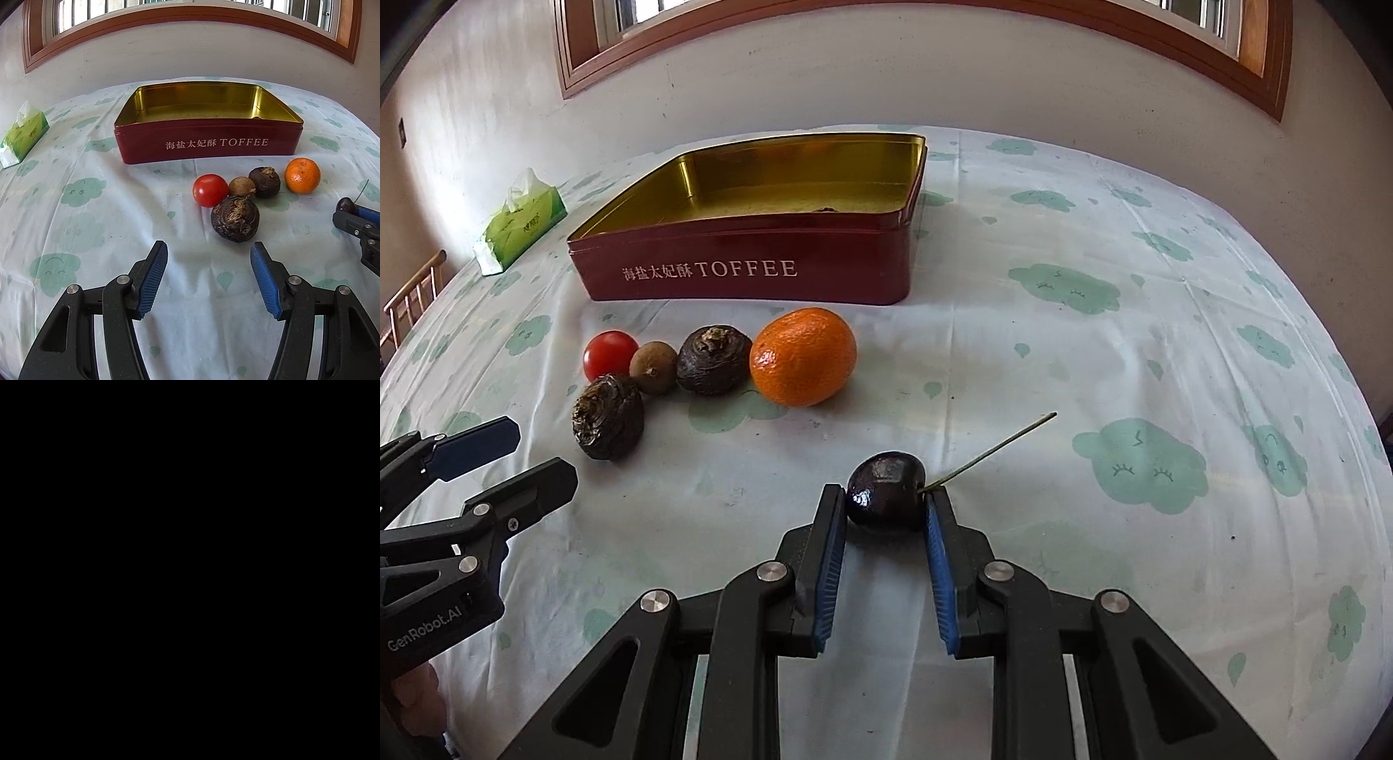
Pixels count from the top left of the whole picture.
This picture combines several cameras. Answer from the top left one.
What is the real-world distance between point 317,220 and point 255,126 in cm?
12.3

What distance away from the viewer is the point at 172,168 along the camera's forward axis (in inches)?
7.96

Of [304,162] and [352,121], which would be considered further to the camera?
[352,121]

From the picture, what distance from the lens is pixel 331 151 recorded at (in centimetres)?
23.2

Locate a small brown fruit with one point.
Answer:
[241, 187]

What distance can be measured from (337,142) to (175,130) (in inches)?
12.25

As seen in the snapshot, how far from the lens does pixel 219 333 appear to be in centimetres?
9.0

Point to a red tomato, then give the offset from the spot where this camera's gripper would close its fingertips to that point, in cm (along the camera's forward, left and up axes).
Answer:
(210,190), offset (1.9, -0.4, 4.0)

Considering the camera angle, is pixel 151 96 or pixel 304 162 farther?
pixel 151 96

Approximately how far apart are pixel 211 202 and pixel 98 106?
1.343 ft

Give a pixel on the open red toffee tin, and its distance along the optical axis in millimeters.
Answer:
[207,145], 200 millimeters

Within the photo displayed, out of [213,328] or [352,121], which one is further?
[352,121]

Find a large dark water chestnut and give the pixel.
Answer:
[234, 219]

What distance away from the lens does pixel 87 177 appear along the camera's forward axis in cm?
20.1

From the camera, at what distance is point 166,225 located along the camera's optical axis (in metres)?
0.151

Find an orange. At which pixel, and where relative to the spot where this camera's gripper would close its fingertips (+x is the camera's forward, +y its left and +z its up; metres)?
(302, 175), offset (0.024, -0.097, 0.056)

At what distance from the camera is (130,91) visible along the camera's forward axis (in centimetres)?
43.7

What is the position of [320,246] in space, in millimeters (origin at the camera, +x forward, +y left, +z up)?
(128, -120, -52)

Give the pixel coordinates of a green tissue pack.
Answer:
[21,134]

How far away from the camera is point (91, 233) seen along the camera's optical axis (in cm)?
14.8

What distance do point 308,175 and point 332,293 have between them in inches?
4.91

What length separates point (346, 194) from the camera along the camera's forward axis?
0.167m

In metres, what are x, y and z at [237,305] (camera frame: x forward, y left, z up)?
(0.104, -0.031, -0.081)
